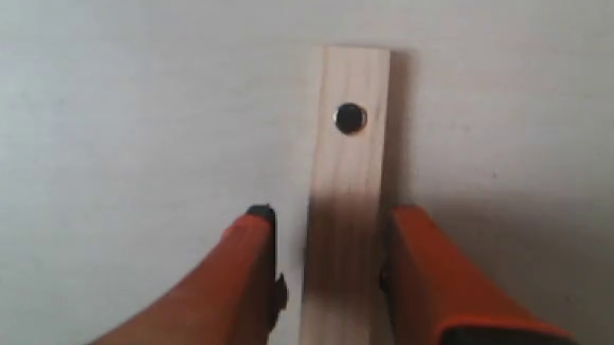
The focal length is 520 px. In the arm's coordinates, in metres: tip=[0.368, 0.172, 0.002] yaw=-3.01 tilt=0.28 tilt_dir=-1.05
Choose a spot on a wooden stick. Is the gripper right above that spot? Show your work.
Wooden stick: at (340, 277)
Going straight down, the gripper lands at: (334, 242)
Offset right in the picture ~ 0.002 m
Offset up in the picture ~ -0.008 m
Picture right, in the arm's axes = (cos(yaw), sin(yaw)) = (cos(-3.01), sin(-3.01)) = (-0.991, -0.131)
Picture up, in the arm's axes = (-sin(yaw), cos(yaw)) = (0.131, -0.991)
Move = offset right * picture right + offset up * picture up = 0.002 * (-0.991, -0.131) + (-0.008) * (0.131, -0.991) = (-0.003, 0.008) m
Goal = tip + move = (0.368, 0.172) + (-0.003, 0.008) = (0.365, 0.180) m
Distance to move = sqrt((-0.003)**2 + 0.008**2) = 0.009 m
Lined up (within 0.02 m)? 0.009 < 0.02, so yes
